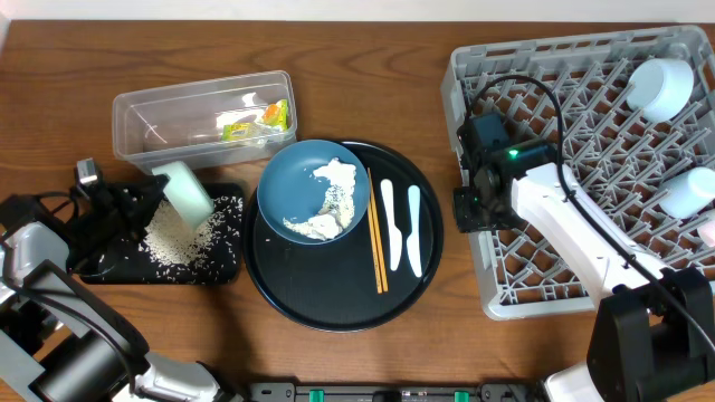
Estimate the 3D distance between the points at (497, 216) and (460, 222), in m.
0.060
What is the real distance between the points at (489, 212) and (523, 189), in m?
0.154
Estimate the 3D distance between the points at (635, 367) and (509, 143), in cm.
31.6
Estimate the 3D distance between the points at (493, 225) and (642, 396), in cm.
34.3
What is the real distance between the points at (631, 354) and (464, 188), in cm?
38.0
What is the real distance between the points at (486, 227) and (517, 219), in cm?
4.8
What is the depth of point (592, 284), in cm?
48.0
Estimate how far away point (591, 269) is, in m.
0.477
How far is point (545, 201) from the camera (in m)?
0.537
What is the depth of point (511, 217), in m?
0.759
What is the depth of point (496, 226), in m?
0.755
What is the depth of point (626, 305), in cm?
42.8
